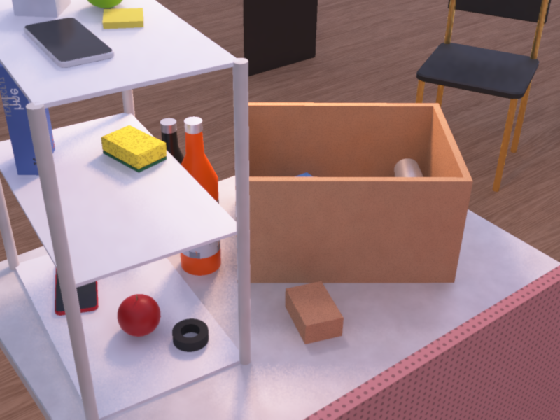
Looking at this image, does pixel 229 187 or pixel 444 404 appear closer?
pixel 444 404

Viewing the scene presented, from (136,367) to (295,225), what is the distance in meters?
0.357

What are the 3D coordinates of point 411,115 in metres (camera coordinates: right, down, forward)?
(0.264, -0.190, 1.518)

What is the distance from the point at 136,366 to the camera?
47.10 inches

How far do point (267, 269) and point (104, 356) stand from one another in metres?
0.328

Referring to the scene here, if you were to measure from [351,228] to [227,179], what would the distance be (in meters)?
0.450

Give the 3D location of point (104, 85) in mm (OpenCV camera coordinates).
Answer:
(-202, -144, 867)

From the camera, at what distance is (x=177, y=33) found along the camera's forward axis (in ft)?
3.306

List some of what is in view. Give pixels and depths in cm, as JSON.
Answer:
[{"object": "box", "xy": [313, 312], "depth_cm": 125.5}, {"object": "sponge", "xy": [134, 148], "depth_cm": 119.9}, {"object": "tile", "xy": [123, 18], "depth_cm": 102.6}]

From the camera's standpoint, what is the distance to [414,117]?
1520 millimetres

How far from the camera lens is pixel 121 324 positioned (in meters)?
1.225

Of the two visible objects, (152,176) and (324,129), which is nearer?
(152,176)

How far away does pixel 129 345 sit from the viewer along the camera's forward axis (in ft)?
4.053

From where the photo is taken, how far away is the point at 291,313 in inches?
51.02

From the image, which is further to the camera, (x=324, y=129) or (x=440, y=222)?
(x=324, y=129)

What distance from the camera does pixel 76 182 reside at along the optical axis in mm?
1172

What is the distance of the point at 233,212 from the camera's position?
157.4cm

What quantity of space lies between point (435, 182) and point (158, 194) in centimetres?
46.3
